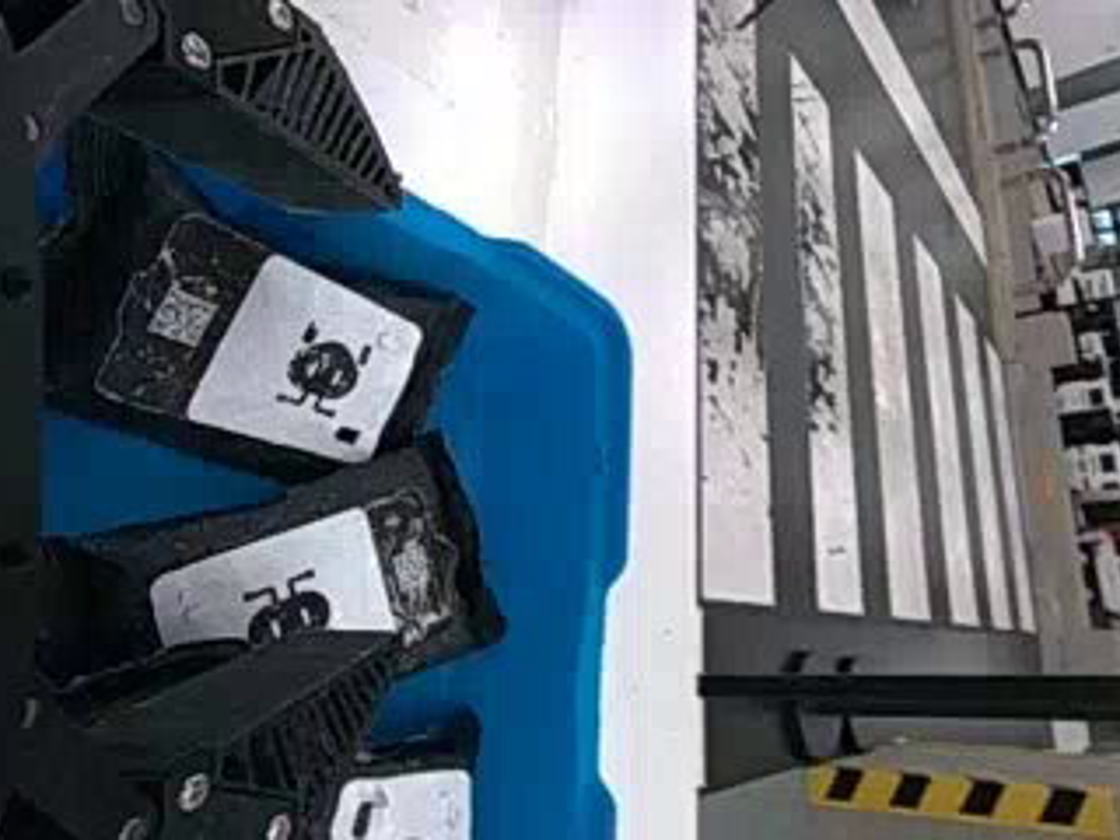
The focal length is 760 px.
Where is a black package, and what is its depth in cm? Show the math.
Pixel: (260, 362)
Endpoints: (167, 441), (262, 246)
Span in pixels = sqrt((262 - 167)^2 + (441 - 246)^2) = 217 px
Real span ≈ 6.5 cm
Depth = focal length * real span / span in pixels = 760 * 6.5 / 217 = 22.8 cm
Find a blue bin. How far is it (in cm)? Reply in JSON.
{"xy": [533, 400], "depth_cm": 34.2}
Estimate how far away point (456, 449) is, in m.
0.340
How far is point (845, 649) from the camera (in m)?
2.584
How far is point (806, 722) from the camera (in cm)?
216.9
